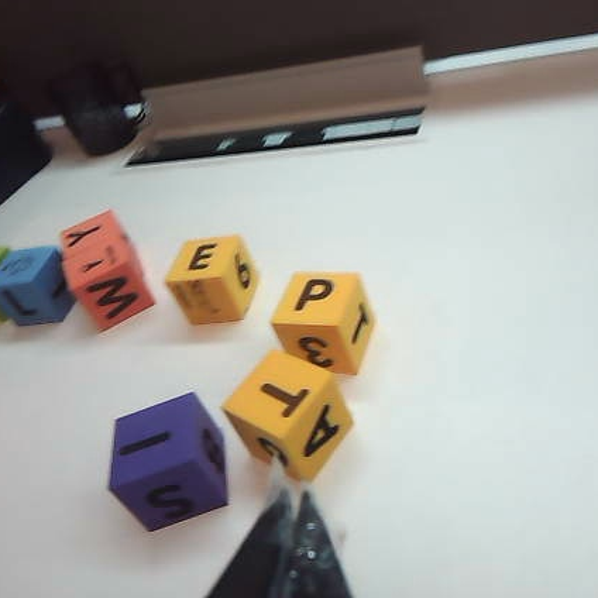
hand lateral shift for the purple block @ 168,464 = left: 3.9 inches
gripper tip distance to the yellow-orange block @ 212,277 = 15.8 inches
left or right from the fingertips to the yellow block @ 291,415 = left
gripper advance to level with the yellow block @ 291,415 = 7.8 inches
TCP approach offset of the purple block @ 168,464 = 7.1 inches
